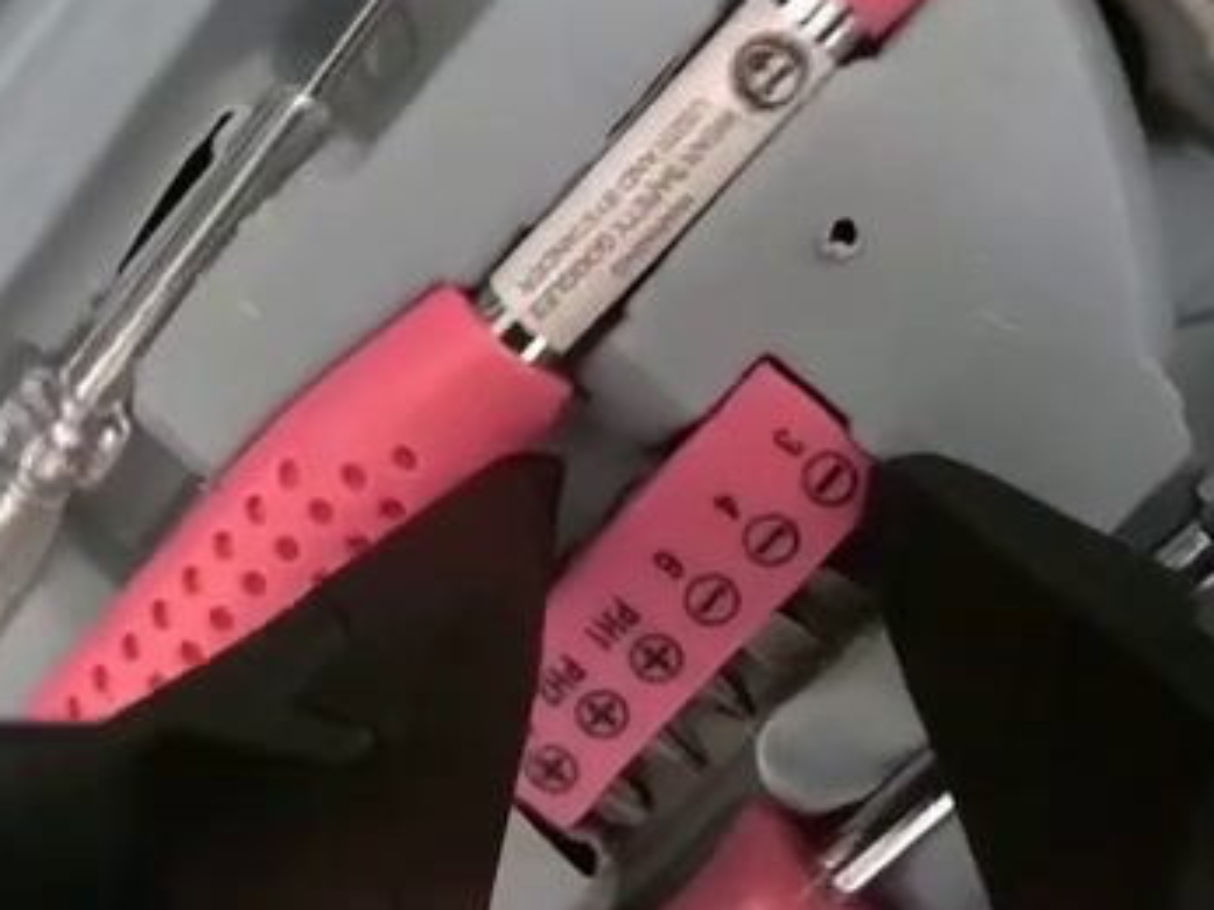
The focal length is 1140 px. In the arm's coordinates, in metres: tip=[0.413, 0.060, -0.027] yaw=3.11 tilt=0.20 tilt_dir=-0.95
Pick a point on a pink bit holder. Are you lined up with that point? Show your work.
Pink bit holder: pixel (694, 586)
Where the gripper would land: (715, 485)
Gap right in the picture ≈ -0.002 m
Gap up in the picture ≈ -0.002 m
Picture right, in the arm's axes = (cos(yaw), sin(yaw)) = (cos(3.11), sin(3.11)) = (-1.000, 0.032)
Picture up, in the arm's axes = (-sin(yaw), cos(yaw)) = (-0.032, -1.000)
Move = gap right × picture right + gap up × picture up = -0.002 × (-1.000, 0.032) + (-0.002) × (-0.032, -1.000) = (0.002, 0.002) m
Target = tip + move = (0.413, 0.060) + (0.002, 0.002) = (0.415, 0.062) m
Distance to move = √(0.002² + 0.002²) = 0.003 m
Lined up (within 0.02 m)? 0.003 < 0.02, so yes
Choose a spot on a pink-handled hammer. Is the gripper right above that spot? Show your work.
Pink-handled hammer: pixel (641, 222)
Where the gripper would land: (715, 485)
Gap right in the picture ≈ -0.006 m
Gap up in the picture ≈ 0.028 m
Picture right, in the arm's axes = (cos(yaw), sin(yaw)) = (cos(3.11), sin(3.11)) = (-1.000, 0.032)
Picture up, in the arm's axes = (-sin(yaw), cos(yaw)) = (-0.032, -1.000)
Move = gap right × picture right + gap up × picture up = -0.006 × (-1.000, 0.032) + 0.028 × (-0.032, -1.000) = (0.005, -0.028) m
Target = tip + move = (0.413, 0.060) + (0.005, -0.028) = (0.418, 0.032) m
Distance to move = √(0.005² + (-0.028)²) = 0.028 m
Lined up (within 0.02 m)? 0.028 ≥ 0.02, so no
